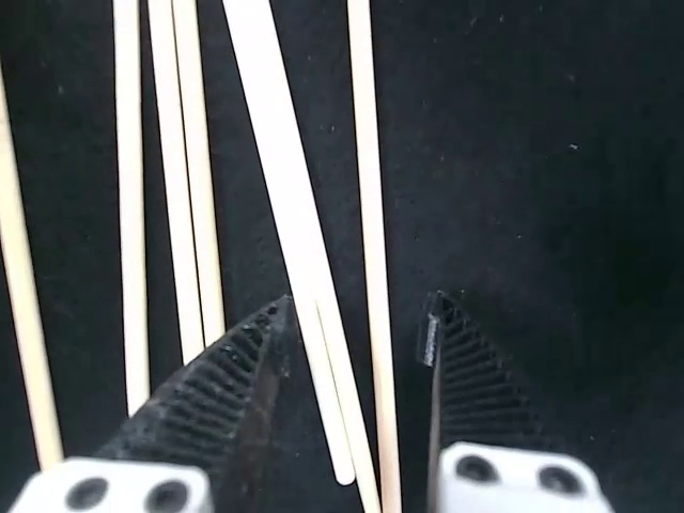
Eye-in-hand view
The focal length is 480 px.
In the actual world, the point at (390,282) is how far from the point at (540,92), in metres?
around 0.069 metres
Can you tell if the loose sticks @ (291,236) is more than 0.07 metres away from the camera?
yep
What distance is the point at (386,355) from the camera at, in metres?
around 0.147 metres
